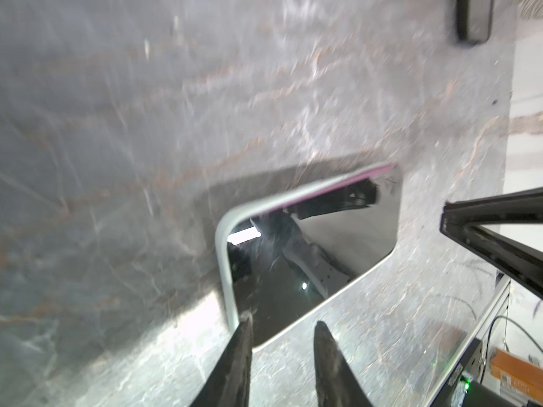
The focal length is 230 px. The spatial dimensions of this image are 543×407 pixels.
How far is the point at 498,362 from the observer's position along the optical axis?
431mm

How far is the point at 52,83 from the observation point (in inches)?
3.04

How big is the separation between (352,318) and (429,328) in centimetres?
16.6

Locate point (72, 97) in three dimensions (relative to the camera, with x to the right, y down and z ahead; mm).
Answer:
(-68, -34, 80)

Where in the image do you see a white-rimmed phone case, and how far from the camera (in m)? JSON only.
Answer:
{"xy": [224, 247], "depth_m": 0.104}

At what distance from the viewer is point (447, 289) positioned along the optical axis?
292mm

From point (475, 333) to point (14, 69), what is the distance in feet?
1.91

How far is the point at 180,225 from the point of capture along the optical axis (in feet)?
0.34

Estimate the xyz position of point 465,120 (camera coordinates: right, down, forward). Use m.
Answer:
(0.237, -0.095, 0.266)

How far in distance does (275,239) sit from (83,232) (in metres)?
0.08

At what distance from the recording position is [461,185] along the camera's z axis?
27.9cm

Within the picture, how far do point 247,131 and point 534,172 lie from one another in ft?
1.98

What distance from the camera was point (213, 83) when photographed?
0.341 ft

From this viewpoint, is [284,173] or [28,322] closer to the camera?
[28,322]

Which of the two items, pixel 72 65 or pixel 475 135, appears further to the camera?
pixel 475 135

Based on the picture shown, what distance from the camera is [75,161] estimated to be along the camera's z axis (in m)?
0.08

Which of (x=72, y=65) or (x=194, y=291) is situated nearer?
(x=72, y=65)

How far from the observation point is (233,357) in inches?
2.82
